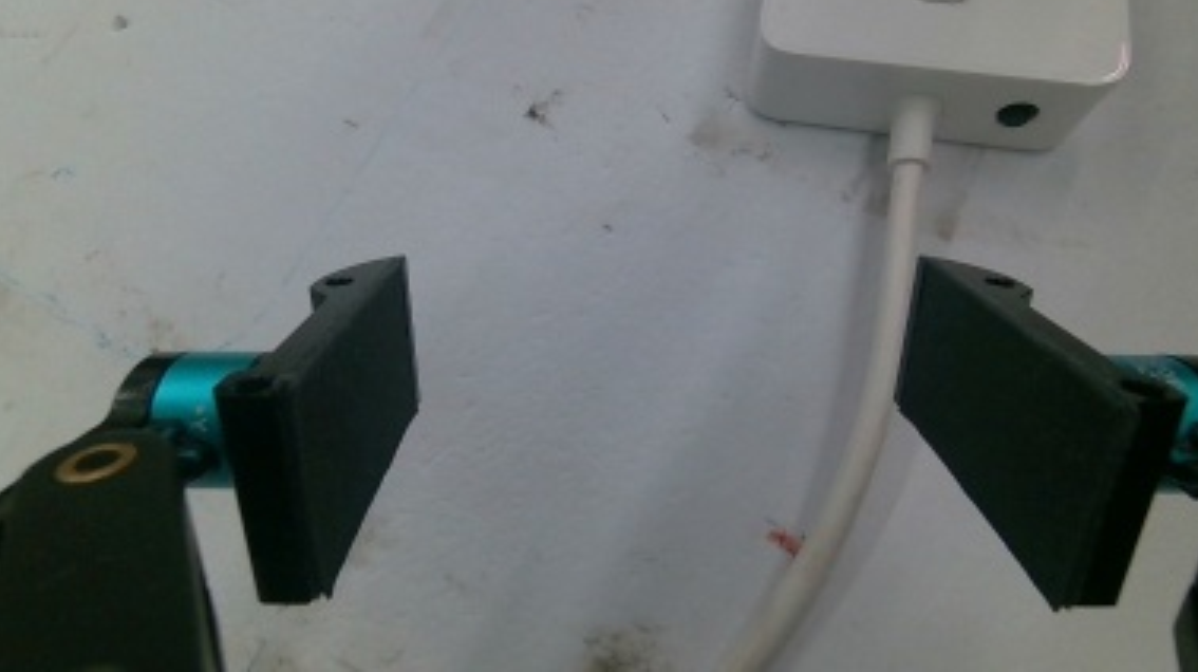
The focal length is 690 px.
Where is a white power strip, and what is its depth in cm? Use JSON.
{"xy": [958, 7], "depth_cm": 16.9}
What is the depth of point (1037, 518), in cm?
7.8
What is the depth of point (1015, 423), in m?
0.08
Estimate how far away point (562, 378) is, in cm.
17.8
